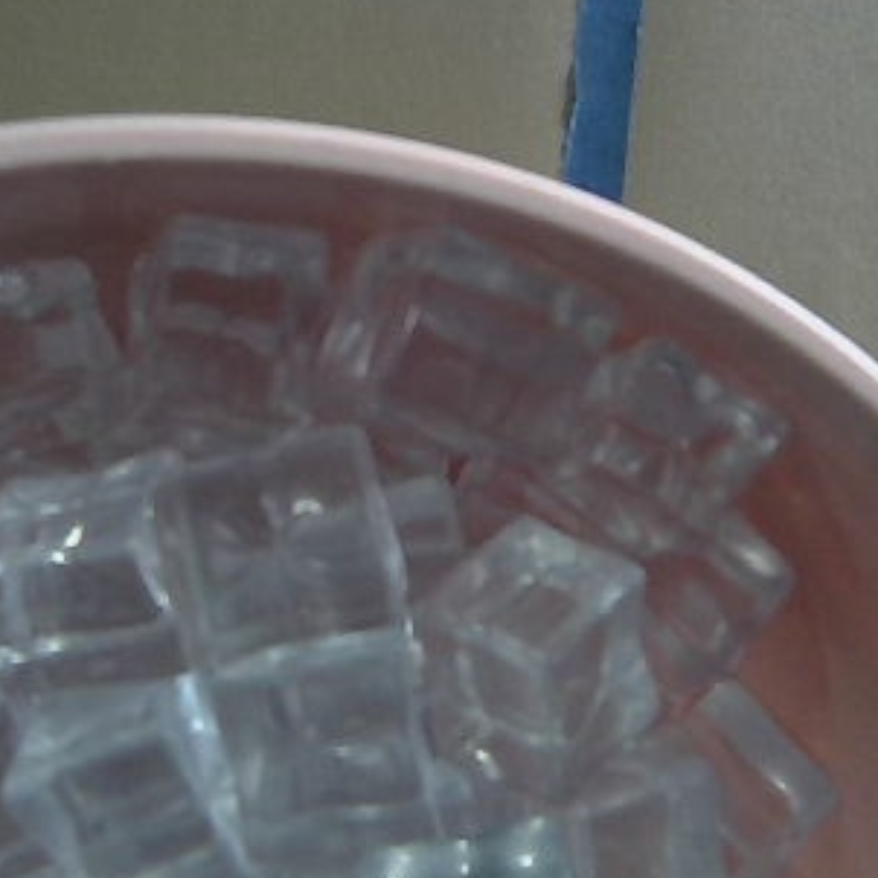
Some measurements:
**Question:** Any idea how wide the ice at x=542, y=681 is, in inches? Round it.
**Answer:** 1 inch

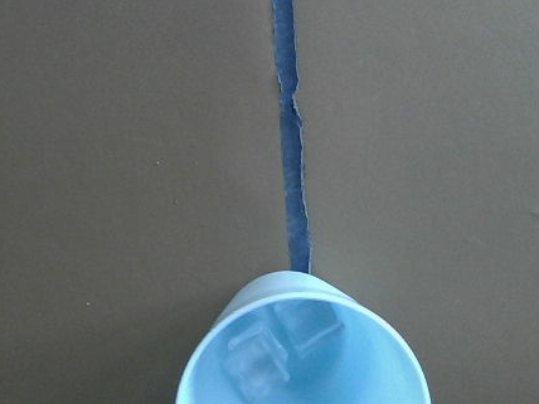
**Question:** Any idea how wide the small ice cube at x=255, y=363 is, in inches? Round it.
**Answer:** 1 inch

